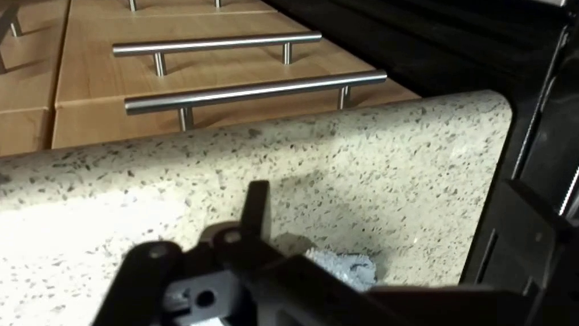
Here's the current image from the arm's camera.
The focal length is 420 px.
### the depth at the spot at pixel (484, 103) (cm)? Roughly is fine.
Roughly 29 centimeters.

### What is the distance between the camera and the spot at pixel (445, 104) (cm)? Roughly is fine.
I'd estimate 28 centimeters.

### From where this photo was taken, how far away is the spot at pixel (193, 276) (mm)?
Looks like 111 millimeters.

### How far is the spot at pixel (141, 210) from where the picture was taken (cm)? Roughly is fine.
22 centimeters, roughly.

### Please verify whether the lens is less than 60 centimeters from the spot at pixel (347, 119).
yes

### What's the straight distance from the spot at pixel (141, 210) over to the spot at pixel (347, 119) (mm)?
Estimated: 130 millimeters.

